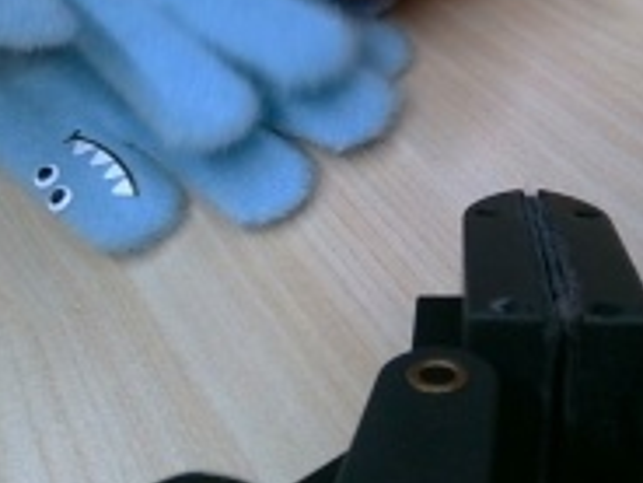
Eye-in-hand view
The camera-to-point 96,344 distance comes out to 6.1 in.
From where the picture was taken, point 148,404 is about 5.7 in away.
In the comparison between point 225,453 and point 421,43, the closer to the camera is point 225,453.
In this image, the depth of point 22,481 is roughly 5.7 in.
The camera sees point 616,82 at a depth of 6.2 in.
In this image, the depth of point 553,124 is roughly 6.1 in.
